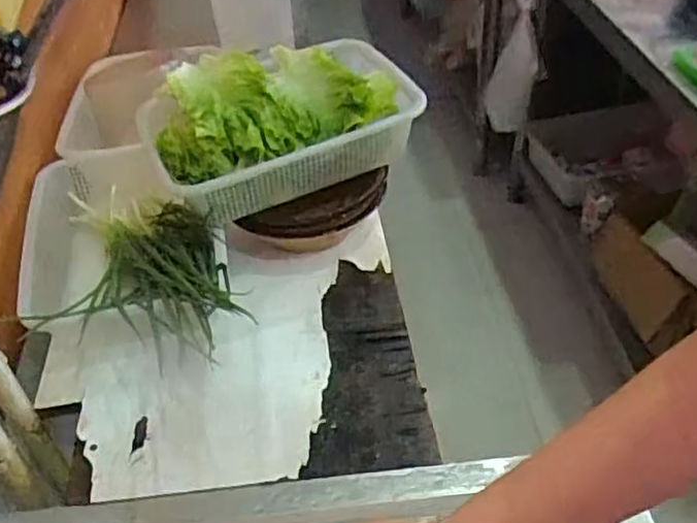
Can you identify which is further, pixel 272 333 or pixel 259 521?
pixel 272 333

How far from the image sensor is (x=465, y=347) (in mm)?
1750

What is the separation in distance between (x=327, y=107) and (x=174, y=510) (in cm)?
45.2

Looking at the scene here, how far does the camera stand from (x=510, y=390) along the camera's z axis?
5.688 feet

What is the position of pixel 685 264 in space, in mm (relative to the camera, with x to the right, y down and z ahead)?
(646, 9, 1368)

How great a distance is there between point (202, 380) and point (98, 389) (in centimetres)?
11.2

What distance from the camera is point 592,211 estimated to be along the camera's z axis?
1572 millimetres

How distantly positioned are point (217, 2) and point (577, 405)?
128.0cm

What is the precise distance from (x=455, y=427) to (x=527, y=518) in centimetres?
135.0

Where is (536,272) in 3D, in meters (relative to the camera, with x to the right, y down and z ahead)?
(0.463, 0.031, 1.734)

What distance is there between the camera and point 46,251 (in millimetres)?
833

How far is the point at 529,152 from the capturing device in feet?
6.17

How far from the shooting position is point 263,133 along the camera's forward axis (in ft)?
2.40

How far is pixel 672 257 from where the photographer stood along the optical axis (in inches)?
53.75

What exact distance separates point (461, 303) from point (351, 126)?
1104 mm

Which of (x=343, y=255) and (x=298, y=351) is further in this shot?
(x=343, y=255)

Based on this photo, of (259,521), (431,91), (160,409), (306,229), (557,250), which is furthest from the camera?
(431,91)

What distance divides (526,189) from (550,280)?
0.881 ft

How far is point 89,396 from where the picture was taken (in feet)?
2.25

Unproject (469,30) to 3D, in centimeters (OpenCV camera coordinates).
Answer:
(36.1, -68.8, 216.3)

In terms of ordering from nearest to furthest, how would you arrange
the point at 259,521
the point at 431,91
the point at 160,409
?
the point at 259,521, the point at 160,409, the point at 431,91

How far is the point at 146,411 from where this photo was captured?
26.20 inches
